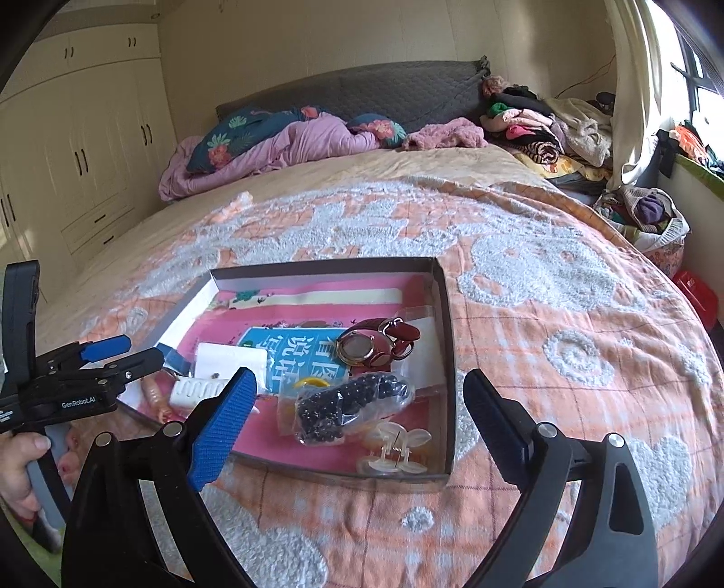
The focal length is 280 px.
If you measured from the camera, how much farther would pixel x=383, y=229 be than pixel x=192, y=474 in inches? Number only. -> 15.2
Does pixel x=339, y=441 appear deeper in the image than pixel x=473, y=404? Return a boolean. -> True
how far away is pixel x=361, y=396 from the camera in this shot
In inches, please. Number only. -> 6.3
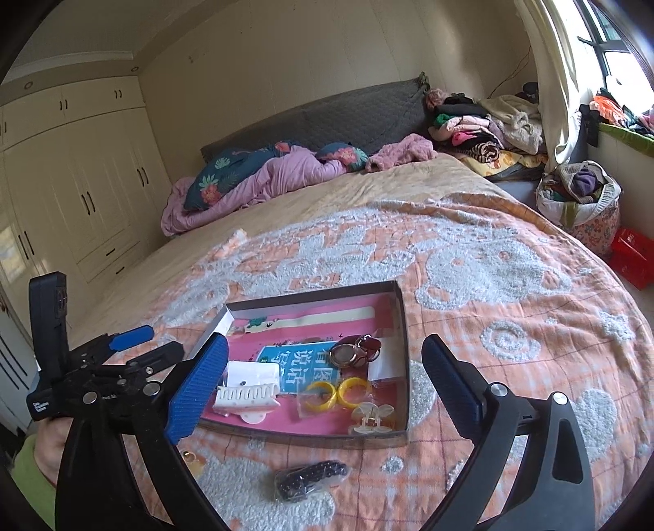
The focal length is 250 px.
Does pixel x=218, y=352 appear deeper in the image than pixel x=314, y=163? Return a boolean. -> False
how far away is pixel x=135, y=275 from the camera in this shot
In inches, please. Number only. -> 42.3
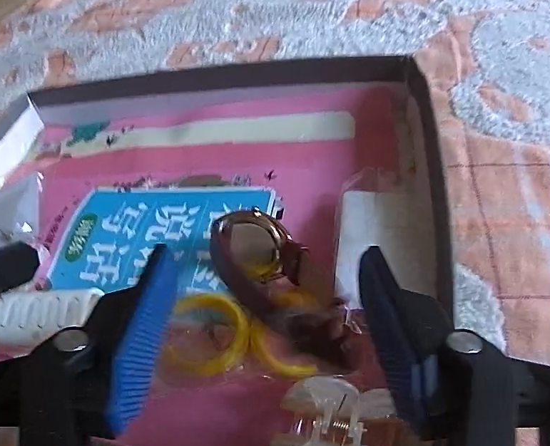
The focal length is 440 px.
Does pixel x=98, y=239 appear deeper in the image than pixel x=27, y=297? Return a boolean. -> True
how far away is pixel x=338, y=91 from the camera in this shot
In inches, please. Number only. -> 10.4
